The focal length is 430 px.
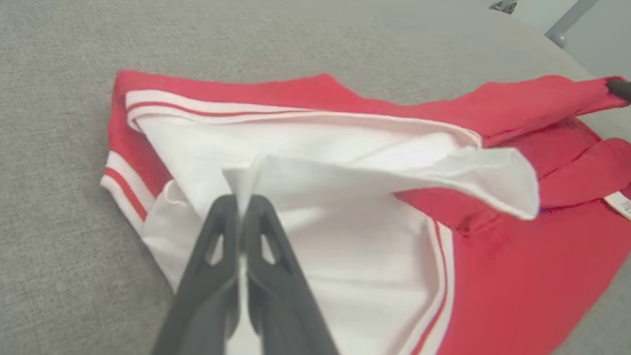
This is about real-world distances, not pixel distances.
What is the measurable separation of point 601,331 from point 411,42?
0.263 metres

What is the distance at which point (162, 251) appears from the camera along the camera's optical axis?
0.153 metres

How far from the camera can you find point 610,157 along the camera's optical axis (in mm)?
373

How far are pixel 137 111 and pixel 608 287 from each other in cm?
30.3

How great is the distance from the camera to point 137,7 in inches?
10.25

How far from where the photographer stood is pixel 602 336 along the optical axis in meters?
0.265

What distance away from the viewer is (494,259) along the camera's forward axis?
23.8cm

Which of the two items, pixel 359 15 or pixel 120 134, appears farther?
pixel 359 15

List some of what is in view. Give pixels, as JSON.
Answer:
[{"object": "white fabric", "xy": [303, 193]}]

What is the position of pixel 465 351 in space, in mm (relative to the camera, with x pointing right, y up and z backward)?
(64, -75, -195)

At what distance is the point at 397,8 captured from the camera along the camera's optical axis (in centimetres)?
46.1

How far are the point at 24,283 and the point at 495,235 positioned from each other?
22.6 centimetres

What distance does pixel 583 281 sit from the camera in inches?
10.93

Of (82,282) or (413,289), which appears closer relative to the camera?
(82,282)

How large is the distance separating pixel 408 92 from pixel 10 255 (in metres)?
0.281

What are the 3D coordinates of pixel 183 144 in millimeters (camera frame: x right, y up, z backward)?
(-51, 13, -163)

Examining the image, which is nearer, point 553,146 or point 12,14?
point 12,14

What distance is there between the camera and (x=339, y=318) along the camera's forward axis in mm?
170
